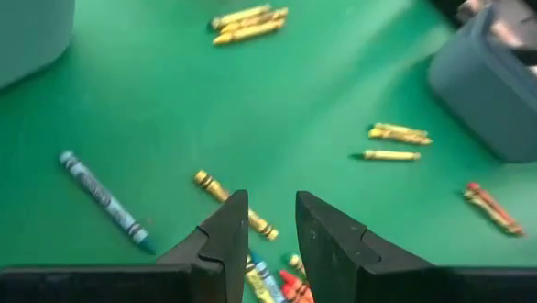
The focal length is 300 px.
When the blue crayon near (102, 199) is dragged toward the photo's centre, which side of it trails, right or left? left
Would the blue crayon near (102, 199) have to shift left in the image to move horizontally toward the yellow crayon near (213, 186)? no
